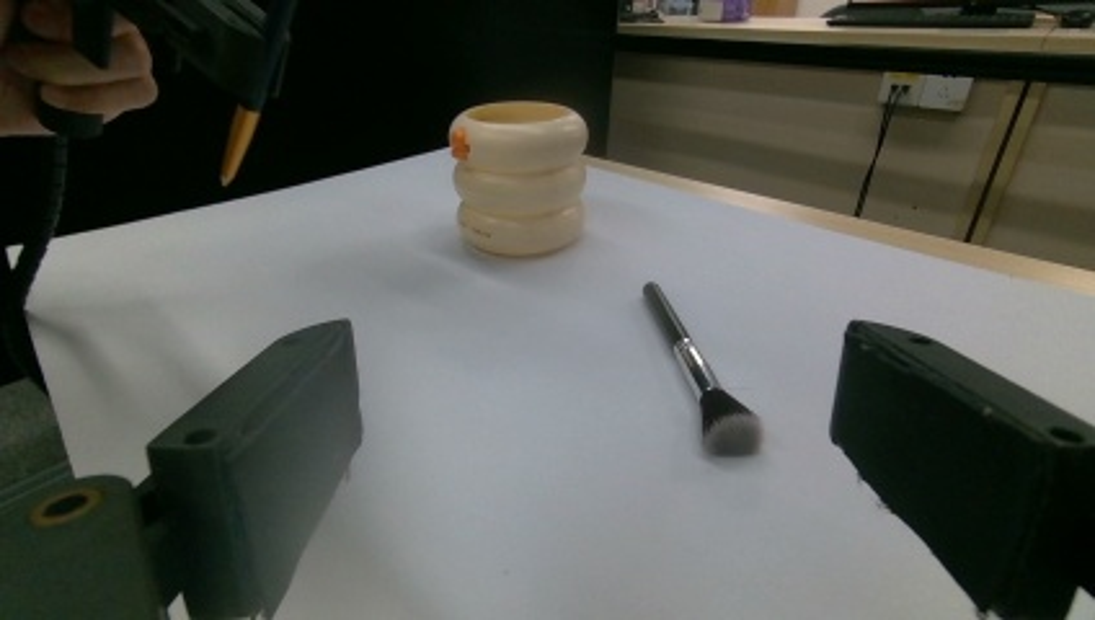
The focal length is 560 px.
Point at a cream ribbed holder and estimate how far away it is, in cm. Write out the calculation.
Pixel: (520, 179)
Edge pixels: (453, 179), (584, 179)
Size in the image = 584 − 453 = 131 px
Real size ≈ 9.8 cm
Depth = focal length × real size ÷ size in the image = 560 × 9.8 ÷ 131 = 41.9 cm
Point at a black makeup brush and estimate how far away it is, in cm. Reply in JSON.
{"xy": [690, 368], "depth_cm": 28.8}
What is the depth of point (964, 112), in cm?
122.1
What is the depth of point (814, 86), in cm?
138.7
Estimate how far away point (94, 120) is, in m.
0.268
